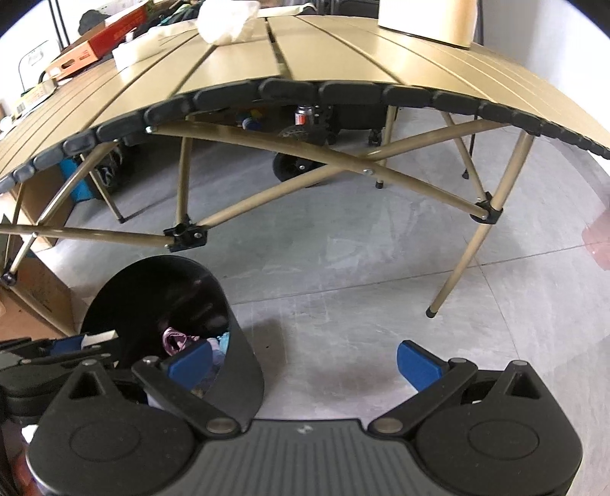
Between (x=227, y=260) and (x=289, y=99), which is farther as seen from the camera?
(x=227, y=260)

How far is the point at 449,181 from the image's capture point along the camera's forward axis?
2.751ft

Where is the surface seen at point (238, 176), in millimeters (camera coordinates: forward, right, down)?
(855, -217, -318)

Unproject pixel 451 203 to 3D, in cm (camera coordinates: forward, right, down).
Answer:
(29.7, 17.1, -8.4)

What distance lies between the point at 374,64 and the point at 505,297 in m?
0.674

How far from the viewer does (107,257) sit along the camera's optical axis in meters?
0.689

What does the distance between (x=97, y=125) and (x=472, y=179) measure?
1.427 feet

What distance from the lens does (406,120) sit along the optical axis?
1.067 metres

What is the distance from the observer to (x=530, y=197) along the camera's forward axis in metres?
0.819

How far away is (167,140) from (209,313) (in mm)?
995

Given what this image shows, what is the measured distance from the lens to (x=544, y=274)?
62.7cm

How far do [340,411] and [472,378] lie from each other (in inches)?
18.18

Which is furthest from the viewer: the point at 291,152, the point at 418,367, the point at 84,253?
the point at 84,253

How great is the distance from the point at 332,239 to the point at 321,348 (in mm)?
281

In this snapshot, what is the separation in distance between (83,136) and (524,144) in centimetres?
40.4

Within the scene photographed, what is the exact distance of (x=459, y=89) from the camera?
0.395 ft

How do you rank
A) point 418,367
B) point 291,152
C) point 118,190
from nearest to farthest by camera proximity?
point 418,367 < point 291,152 < point 118,190

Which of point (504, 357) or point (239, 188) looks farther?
point (239, 188)

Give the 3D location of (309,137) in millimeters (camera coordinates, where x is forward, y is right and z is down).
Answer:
(663, 8, -350)

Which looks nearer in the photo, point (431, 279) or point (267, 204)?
point (431, 279)

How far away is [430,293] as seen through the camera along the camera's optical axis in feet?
2.005

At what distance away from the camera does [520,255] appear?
2.183 feet

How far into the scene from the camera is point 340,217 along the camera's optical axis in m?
0.743
